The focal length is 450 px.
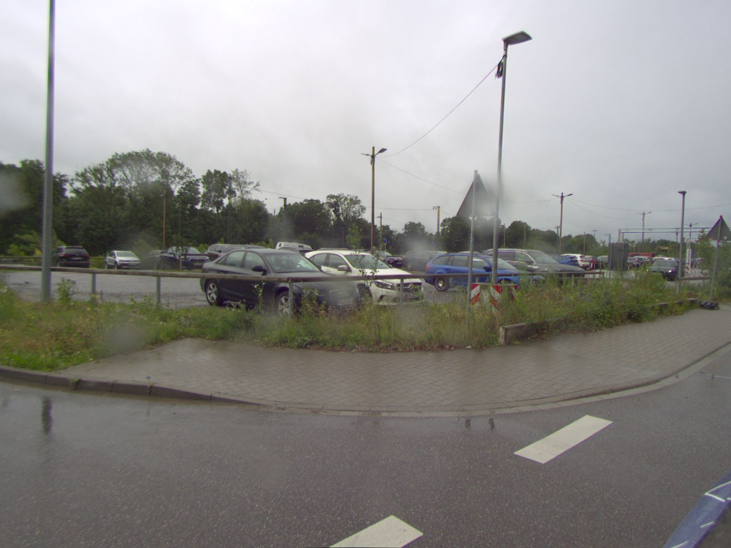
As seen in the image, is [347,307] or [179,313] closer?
[347,307]

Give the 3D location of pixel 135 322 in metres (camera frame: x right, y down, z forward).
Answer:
(-3.95, 0.80, 7.69)

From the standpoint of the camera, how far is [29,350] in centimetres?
632

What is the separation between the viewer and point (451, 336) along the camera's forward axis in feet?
25.1

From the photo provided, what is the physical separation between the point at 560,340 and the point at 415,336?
269cm

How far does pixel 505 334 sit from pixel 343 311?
320 centimetres

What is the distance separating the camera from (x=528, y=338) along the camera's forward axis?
26.7 ft

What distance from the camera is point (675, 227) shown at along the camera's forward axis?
30807mm

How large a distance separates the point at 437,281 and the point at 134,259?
2498 centimetres

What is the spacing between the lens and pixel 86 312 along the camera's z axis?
7639 mm

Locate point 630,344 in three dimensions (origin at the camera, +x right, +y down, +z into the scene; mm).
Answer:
(4654, 1186, 8118)

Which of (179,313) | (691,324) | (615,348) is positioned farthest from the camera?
(691,324)

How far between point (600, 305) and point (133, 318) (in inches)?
375

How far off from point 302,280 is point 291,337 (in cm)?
149

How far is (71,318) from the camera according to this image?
7.11 meters

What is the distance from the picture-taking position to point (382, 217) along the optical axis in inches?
2490

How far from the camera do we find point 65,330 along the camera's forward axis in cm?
694

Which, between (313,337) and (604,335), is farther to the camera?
(604,335)

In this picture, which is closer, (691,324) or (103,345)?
(103,345)

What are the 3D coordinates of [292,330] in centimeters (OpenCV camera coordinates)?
(-126, 93, 772)

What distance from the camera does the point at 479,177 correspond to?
8.04m

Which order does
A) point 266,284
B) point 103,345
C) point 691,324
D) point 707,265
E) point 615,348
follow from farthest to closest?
point 707,265, point 691,324, point 266,284, point 615,348, point 103,345

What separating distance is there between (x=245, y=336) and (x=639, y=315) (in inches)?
365
